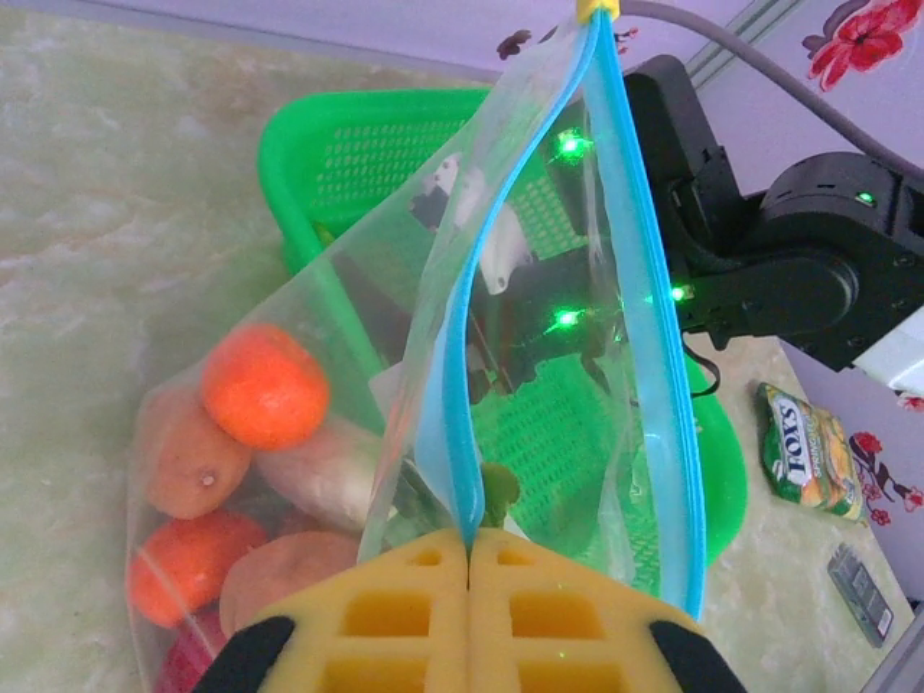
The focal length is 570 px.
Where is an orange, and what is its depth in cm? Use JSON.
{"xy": [178, 571], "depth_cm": 25.9}
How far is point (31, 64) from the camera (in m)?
0.361
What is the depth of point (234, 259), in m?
0.383
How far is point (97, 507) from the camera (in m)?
0.292
